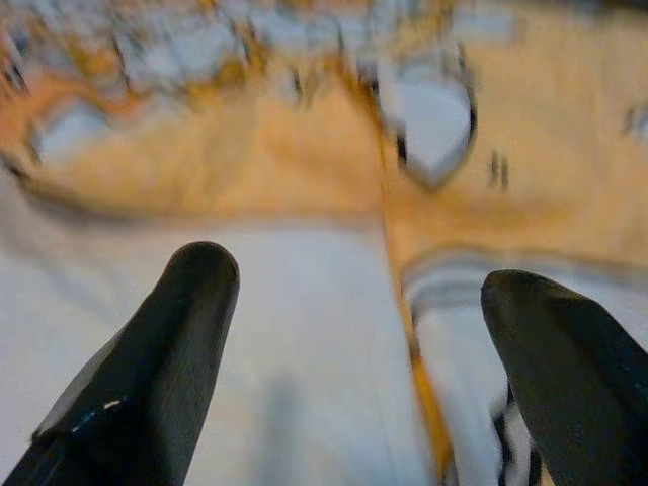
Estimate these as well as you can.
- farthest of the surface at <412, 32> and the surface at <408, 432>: the surface at <412, 32>
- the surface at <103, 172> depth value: 10.6 inches
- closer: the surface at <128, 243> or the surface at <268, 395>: the surface at <268, 395>
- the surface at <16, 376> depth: 8.2 inches
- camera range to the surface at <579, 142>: 12.5 inches
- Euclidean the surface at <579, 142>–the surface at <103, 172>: 13.7 inches
